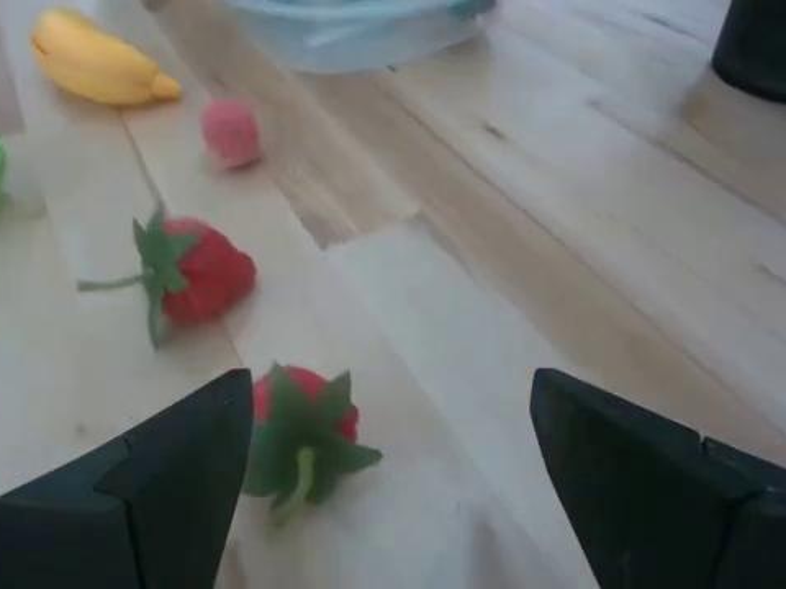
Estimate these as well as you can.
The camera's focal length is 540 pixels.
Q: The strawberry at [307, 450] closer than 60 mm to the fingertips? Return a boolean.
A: true
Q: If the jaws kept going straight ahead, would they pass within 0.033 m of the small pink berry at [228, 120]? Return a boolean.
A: false
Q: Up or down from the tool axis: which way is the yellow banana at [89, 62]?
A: up
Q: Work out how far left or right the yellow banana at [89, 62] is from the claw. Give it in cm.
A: left 13.1 cm
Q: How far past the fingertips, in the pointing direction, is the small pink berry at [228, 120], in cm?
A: 13.0 cm
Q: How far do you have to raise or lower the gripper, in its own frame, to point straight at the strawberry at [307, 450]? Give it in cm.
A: down 2.3 cm
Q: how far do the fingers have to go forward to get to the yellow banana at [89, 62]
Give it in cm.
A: 17.5 cm
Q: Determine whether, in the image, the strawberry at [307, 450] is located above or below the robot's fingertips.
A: below
